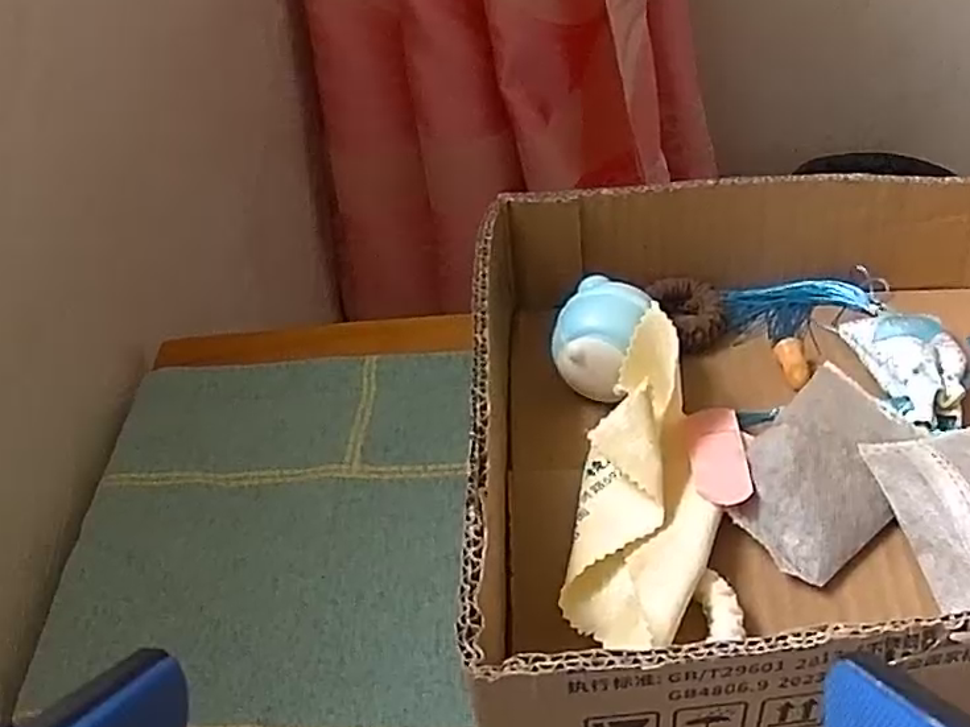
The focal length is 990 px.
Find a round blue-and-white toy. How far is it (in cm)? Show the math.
Pixel: (594, 330)
Edges: (573, 390), (616, 282)
Size in the image = √((616 − 573)² + (390 − 282)²) = 116 px
Actual size ≈ 4.5 cm
Distance = focal length × actual size ÷ size in the image = 990 × 4.5 ÷ 116 = 38.4 cm
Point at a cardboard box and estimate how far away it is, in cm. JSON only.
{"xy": [572, 717], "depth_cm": 24.9}
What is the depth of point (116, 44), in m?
0.447
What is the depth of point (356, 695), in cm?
32.4
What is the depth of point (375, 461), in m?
0.409
